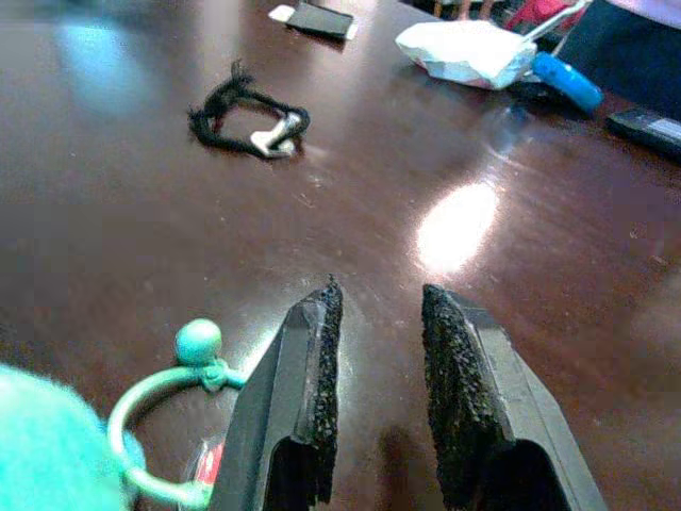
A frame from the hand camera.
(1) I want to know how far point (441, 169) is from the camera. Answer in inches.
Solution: 10 inches.
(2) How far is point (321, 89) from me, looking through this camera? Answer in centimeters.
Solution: 31 centimeters.
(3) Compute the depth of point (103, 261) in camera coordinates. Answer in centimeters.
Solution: 16 centimeters.
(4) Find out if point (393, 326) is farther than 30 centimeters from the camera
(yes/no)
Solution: No.
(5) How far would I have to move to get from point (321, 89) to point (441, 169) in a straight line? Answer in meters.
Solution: 0.11 meters.
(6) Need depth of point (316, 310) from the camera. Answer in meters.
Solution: 0.09 meters.
